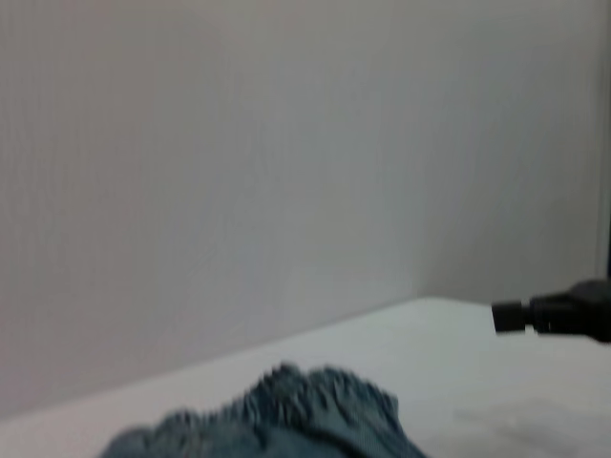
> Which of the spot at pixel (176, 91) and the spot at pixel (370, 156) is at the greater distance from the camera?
The spot at pixel (370, 156), by depth.
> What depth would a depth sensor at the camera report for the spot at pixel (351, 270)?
It's roughly 666 mm from the lens.
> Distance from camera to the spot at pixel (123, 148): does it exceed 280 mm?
Yes.
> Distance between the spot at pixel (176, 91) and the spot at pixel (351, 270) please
Just about 287 mm.
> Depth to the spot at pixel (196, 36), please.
The camera is 509 mm from the spot at pixel (196, 36).
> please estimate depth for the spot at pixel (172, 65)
Depth: 495 mm.
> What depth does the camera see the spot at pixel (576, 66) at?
That's 1005 mm.
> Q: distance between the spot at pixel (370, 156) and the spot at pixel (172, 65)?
I get 266 mm.
